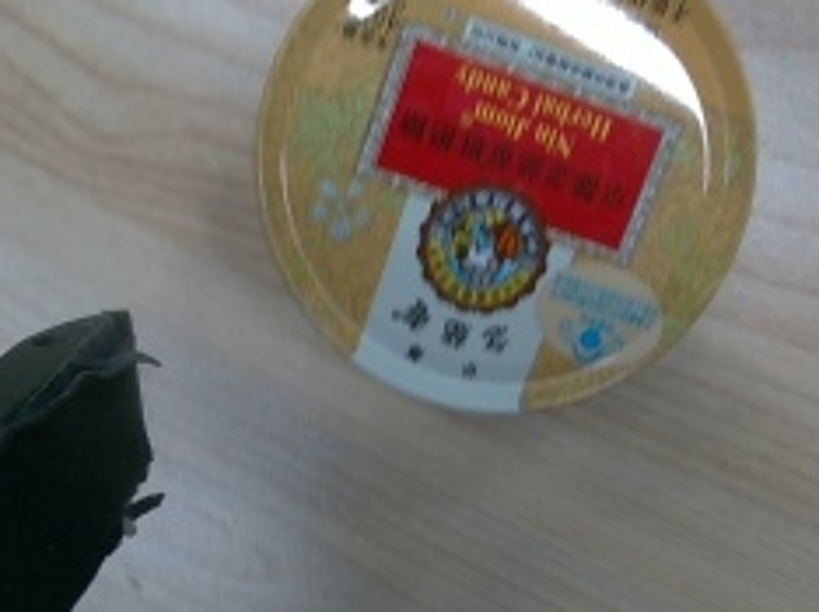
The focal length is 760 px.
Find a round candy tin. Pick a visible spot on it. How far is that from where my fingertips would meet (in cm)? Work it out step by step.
Where the fingertips would meet: at (482, 344), depth ≈ 11.2 cm
Round candy tin: at (509, 134), depth ≈ 10.3 cm
Forward = object depth − fingertip depth = 10.3 − 11.2 = -0.9 cm
Right of the fingertips ≈ 0.3 cm
Down from the fingertips ≈ -2.9 cm
Total distance = √(forward² + right² + down²) = √((-0.9)² + 0.3² + (-2.9)²) = 3.1 cm
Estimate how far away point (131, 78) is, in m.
0.12
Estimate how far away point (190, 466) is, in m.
0.13
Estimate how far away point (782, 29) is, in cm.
12.7
